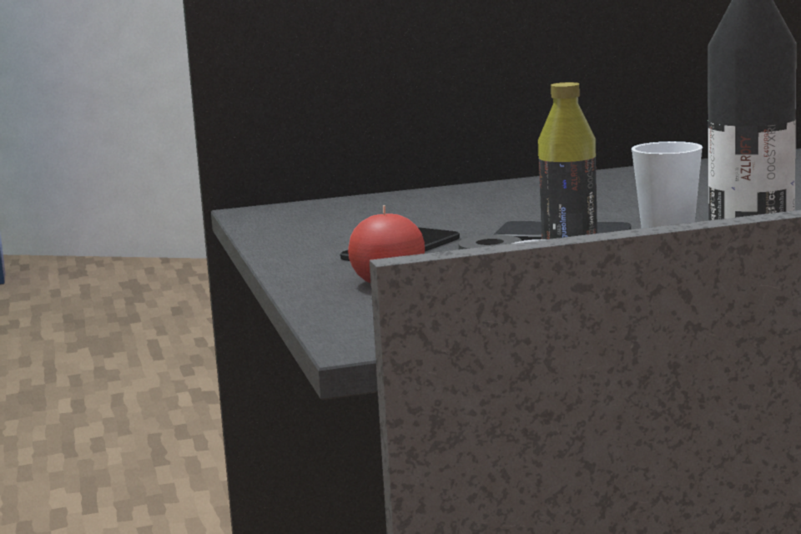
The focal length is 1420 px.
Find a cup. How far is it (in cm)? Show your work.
Location: (667, 182)
Edges: (637, 186), (698, 179)
Apparent span = sqrt((698 - 637)^2 + (186 - 179)^2) = 61 px
Physical span ≈ 6.7 cm
Distance = focal length * physical span / apparent span = 1420 * 6.7 / 61 = 156.0 cm
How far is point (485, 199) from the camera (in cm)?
192.7
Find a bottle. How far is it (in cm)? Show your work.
Location: (567, 168)
Edges: (539, 161), (595, 159)
Apparent span = sqrt((595 - 539)^2 + (161 - 159)^2) = 56 px
Physical span ≈ 6.0 cm
Distance = focal length * physical span / apparent span = 1420 * 6.0 / 56 = 152.1 cm
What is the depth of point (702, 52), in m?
2.094
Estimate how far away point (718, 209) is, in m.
1.475
